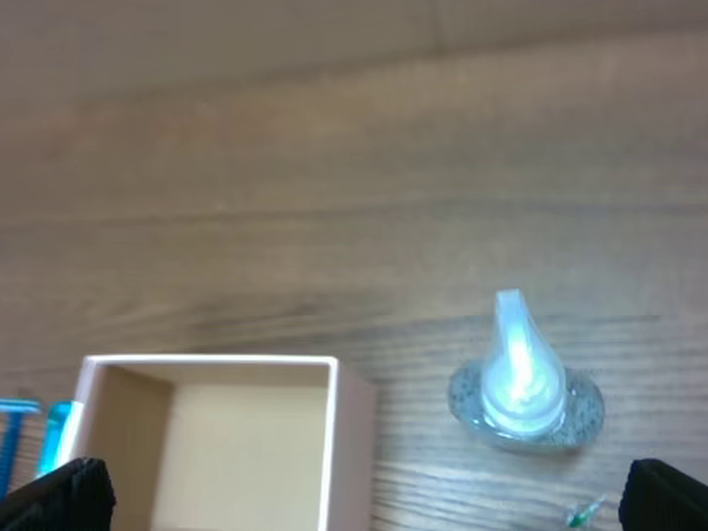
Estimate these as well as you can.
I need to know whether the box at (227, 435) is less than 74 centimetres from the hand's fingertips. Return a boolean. true
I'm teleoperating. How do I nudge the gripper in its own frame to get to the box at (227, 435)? left: 10.9 centimetres / down: 21.7 centimetres / forward: 27.9 centimetres
